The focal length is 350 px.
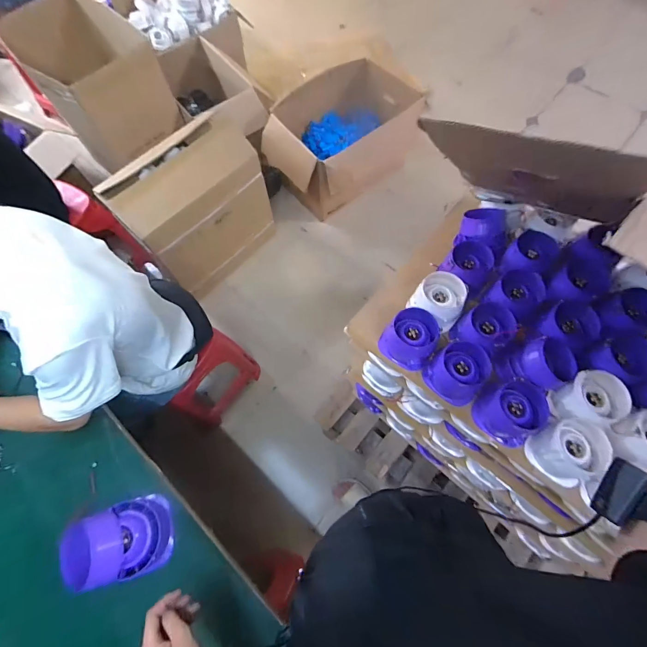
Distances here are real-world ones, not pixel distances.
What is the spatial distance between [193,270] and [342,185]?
80.5 cm

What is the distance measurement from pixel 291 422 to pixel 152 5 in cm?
221.0

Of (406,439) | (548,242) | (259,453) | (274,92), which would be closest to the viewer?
(548,242)

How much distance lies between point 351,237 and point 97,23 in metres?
1.424

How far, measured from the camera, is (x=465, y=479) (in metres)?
1.139

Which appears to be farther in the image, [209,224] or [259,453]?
[259,453]

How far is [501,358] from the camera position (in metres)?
0.887

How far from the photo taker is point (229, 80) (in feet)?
6.195

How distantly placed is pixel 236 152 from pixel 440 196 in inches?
37.24

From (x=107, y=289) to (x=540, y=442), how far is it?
3.151 feet

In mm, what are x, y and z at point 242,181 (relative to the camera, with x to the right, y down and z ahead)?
(-310, -546, 1348)

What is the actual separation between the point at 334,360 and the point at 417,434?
1.706ft

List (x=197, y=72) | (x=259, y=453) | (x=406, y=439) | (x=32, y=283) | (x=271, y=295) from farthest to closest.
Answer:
(x=197, y=72) > (x=271, y=295) > (x=259, y=453) > (x=406, y=439) > (x=32, y=283)

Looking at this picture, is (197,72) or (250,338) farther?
(197,72)

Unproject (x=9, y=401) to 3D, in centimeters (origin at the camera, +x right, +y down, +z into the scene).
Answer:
(-60.2, 14.9, 67.3)

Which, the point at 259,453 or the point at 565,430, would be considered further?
the point at 259,453

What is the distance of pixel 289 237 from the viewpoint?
5.854 ft

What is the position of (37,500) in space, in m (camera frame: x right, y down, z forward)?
(-0.586, 0.363, 0.716)

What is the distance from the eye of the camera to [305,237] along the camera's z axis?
5.874 ft

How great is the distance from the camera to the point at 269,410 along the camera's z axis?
1548 mm

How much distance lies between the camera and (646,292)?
89.8cm

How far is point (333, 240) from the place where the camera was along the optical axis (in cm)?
177.7

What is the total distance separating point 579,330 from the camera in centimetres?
89.5
